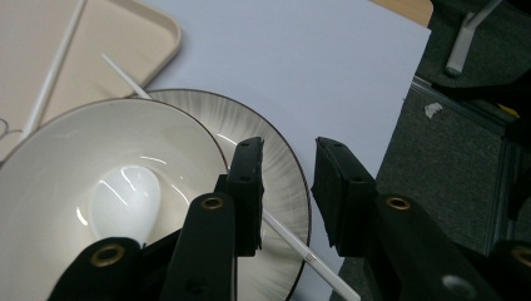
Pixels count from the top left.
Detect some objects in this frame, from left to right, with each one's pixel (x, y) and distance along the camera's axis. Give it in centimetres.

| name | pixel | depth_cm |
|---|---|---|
| white chopstick | [35, 117] | 21.8 |
| white bowl | [48, 184] | 14.9 |
| white spoon | [125, 202] | 17.1 |
| beige tray | [142, 39] | 26.3 |
| white plate | [274, 270] | 17.3 |

